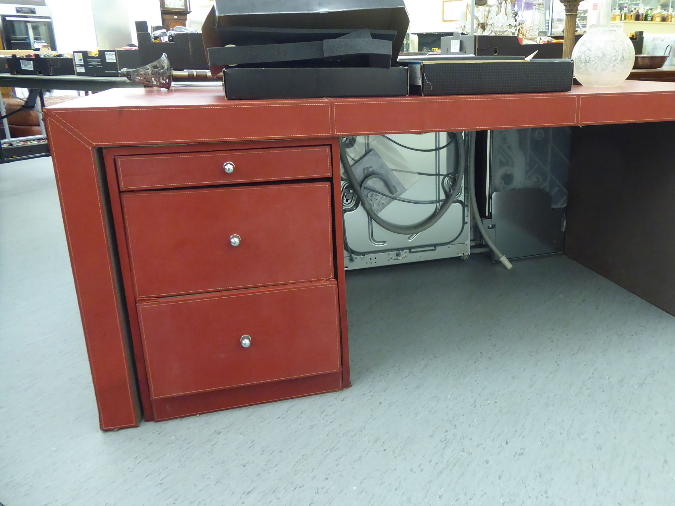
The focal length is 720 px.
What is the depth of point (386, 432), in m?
1.766
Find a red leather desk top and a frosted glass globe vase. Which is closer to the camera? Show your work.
Red leather desk top: at (376, 114), depth ≈ 175.2 cm
Frosted glass globe vase: at (603, 56), depth ≈ 219.2 cm
Compare the depths: 175.2 < 219.2
Closer to the camera: red leather desk top
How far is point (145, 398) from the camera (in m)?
1.815
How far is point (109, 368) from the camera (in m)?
1.743
